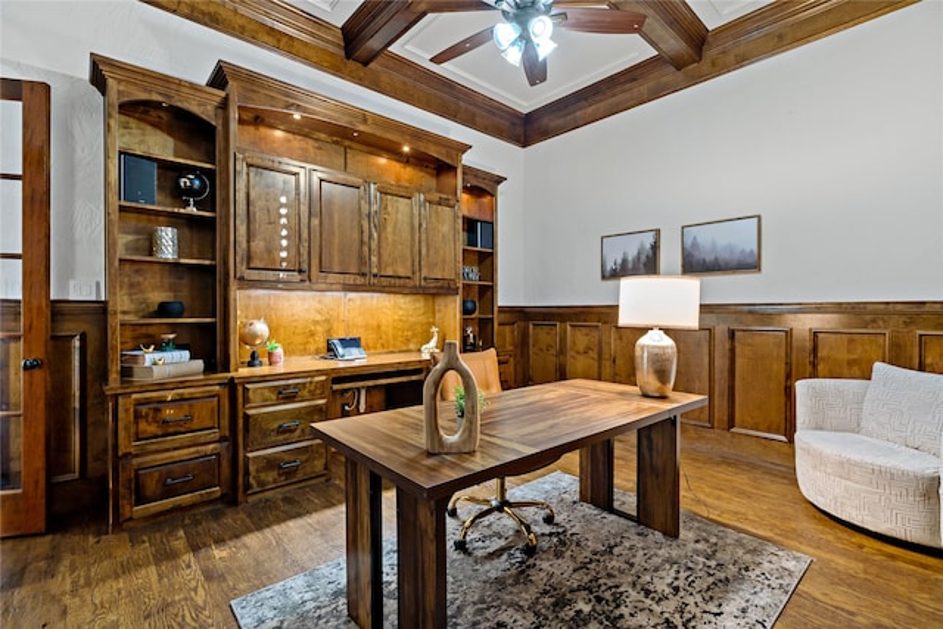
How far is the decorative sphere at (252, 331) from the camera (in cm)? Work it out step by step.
Opposite edges: (239, 333), (269, 333)
Real size ~ 20.8 cm
Size in the image = 269 - 239 = 30 px
Focal length ~ 450 px
Depth = focal length * real size / size in the image = 450 * 20.8 / 30 = 312.0 cm
